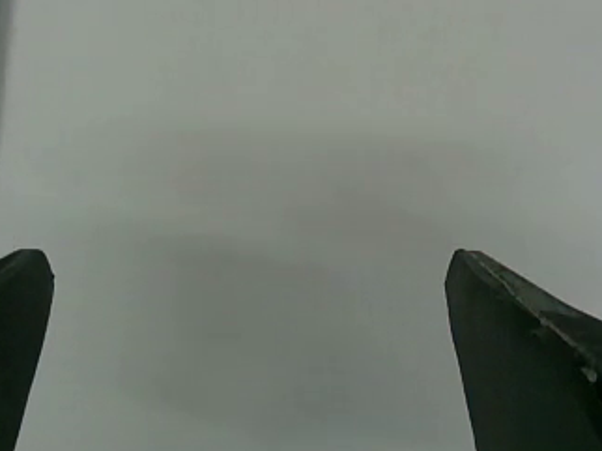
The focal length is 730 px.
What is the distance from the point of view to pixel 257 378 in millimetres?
289

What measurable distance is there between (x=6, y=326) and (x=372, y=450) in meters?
0.174

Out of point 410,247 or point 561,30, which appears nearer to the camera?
point 561,30

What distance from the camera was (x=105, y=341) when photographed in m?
0.320

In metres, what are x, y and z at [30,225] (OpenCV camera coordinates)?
(-0.128, 0.000, 0.340)

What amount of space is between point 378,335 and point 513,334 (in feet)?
0.522

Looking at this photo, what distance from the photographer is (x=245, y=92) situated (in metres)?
0.291

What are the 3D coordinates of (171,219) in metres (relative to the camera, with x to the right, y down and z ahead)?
(-0.055, -0.003, 0.306)

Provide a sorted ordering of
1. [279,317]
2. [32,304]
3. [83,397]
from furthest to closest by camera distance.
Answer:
[83,397] → [279,317] → [32,304]

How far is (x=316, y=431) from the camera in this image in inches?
10.96

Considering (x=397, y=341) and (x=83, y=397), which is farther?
(x=83, y=397)

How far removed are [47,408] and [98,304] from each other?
57 mm

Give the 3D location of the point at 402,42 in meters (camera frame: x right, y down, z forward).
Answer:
(0.037, -0.067, 0.264)

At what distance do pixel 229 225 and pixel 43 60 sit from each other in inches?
5.09

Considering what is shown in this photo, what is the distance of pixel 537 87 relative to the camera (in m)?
0.245

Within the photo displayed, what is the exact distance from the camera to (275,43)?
0.286m

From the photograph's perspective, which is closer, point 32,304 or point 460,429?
point 32,304

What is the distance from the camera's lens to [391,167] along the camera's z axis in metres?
0.266

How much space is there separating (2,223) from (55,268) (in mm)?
41

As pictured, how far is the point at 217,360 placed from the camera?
0.297 meters

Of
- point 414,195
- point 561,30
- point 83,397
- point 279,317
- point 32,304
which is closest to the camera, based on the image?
point 32,304

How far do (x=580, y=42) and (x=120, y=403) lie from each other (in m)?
0.231

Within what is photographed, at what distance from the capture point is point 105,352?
320 millimetres
